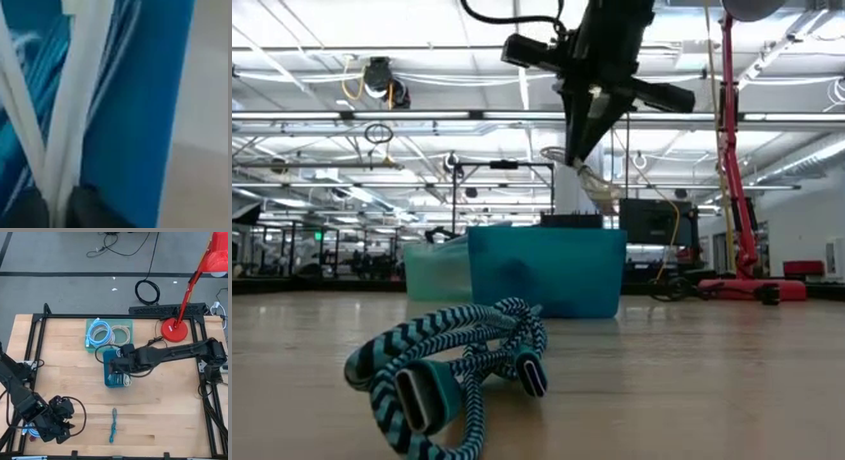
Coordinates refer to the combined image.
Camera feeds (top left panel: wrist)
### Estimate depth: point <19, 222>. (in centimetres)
8.4 centimetres

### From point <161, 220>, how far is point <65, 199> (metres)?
0.153 metres

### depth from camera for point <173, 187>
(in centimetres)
24.6 centimetres

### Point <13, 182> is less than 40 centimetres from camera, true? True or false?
true

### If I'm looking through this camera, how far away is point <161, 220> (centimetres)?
24.5 centimetres

